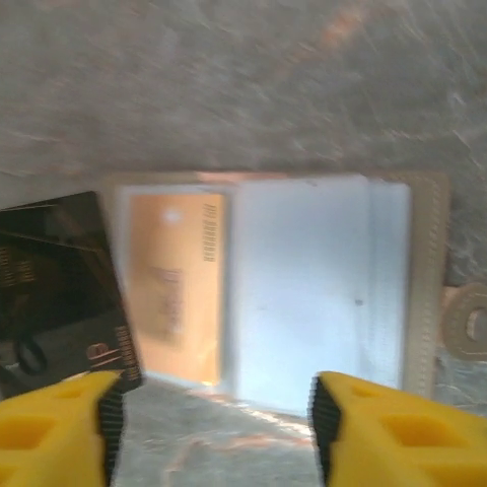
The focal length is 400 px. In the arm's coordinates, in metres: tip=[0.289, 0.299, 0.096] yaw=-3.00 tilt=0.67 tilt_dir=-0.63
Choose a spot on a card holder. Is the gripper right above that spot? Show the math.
Card holder: at (324, 274)
Spot straight below the gripper: (306, 329)
Offset right in the image: about 0.007 m
Offset up in the image: about 0.021 m
Image right, in the arm's axes = (cos(yaw), sin(yaw)) = (cos(-3.00), sin(-3.00)) = (-0.990, -0.141)
Image up, in the arm's axes = (-sin(yaw), cos(yaw)) = (0.141, -0.990)
Move = offset right * image right + offset up * image up = 0.007 * (-0.990, -0.141) + 0.021 * (0.141, -0.990) = (-0.004, -0.022) m
New position = tip + move = (0.289, 0.299) + (-0.004, -0.022) = (0.285, 0.277) m
Length of the move = sqrt((-0.004)^2 + (-0.022)^2) = 0.022 m
Lined up (within 0.02 m)? 0.022 >= 0.02, so no
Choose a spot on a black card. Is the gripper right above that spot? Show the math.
Black card: at (45, 289)
Spot straight below the gripper: (306, 329)
Offset right in the image: about -0.083 m
Offset up in the image: about 0.016 m
Image right, in the arm's axes = (cos(yaw), sin(yaw)) = (cos(-3.00), sin(-3.00)) = (-0.990, -0.141)
Image up, in the arm's axes = (-sin(yaw), cos(yaw)) = (0.141, -0.990)
Move = offset right * image right + offset up * image up = -0.083 * (-0.990, -0.141) + 0.016 * (0.141, -0.990) = (0.084, -0.004) m
New position = tip + move = (0.289, 0.299) + (0.084, -0.004) = (0.373, 0.295) m
Length of the move = sqrt(0.084^2 + (-0.004)^2) = 0.084 m
Lined up (within 0.02 m)? 0.084 >= 0.02, so no
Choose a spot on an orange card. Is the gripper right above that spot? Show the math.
Orange card: at (177, 289)
Spot straight below the gripper: (306, 329)
Offset right in the image: about -0.061 m
Offset up in the image: about 0.012 m
Image right, in the arm's axes = (cos(yaw), sin(yaw)) = (cos(-3.00), sin(-3.00)) = (-0.990, -0.141)
Image up, in the arm's axes = (-sin(yaw), cos(yaw)) = (0.141, -0.990)
Move = offset right * image right + offset up * image up = -0.061 * (-0.990, -0.141) + 0.012 * (0.141, -0.990) = (0.062, -0.003) m
New position = tip + move = (0.289, 0.299) + (0.062, -0.003) = (0.351, 0.296) m
Length of the move = sqrt(0.062^2 + (-0.003)^2) = 0.062 m
Lined up (within 0.02 m)? 0.062 >= 0.02, so no
